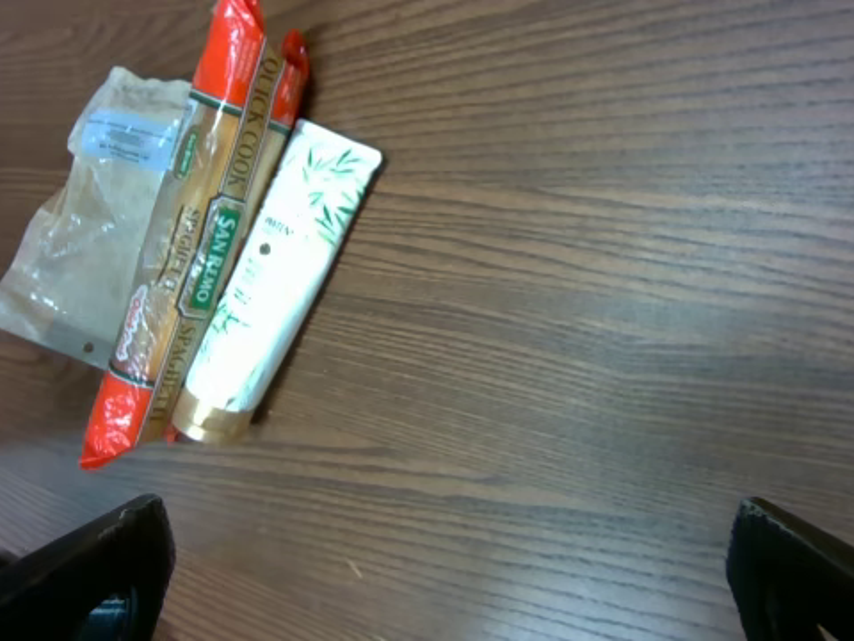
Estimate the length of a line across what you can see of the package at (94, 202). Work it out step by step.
True span: about 21.2 cm
Edge pixels: (42, 344), (140, 81)
Apparent span = sqrt((140 - 42)^2 + (344 - 81)^2) = 281 px
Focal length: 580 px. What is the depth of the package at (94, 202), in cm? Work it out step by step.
Depth = focal length * true span / apparent span = 580 * 21.2 / 281 = 43.8 cm
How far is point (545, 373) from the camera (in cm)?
31.8
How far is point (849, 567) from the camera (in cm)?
6.8
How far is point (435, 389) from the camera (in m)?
0.346
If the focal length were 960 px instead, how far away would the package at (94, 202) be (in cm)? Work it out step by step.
Depth = focal length * true span / apparent span = 960 * 21.2 / 281 = 72.4 cm
